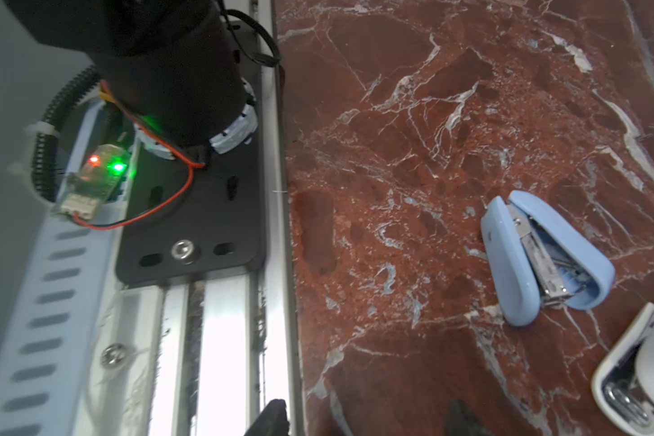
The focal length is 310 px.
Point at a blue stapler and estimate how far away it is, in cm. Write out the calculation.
Location: (550, 268)
Edge pixels: (533, 195), (560, 302)
Size in the image = sqrt((560 - 533)**2 + (302 - 195)**2) = 110 px
Physical size ~ 5.1 cm
Depth = focal length * physical size / size in the image = 310 * 5.1 / 110 = 14.4 cm
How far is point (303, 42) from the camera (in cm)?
24.7
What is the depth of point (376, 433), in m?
0.128
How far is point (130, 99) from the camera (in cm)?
14.7
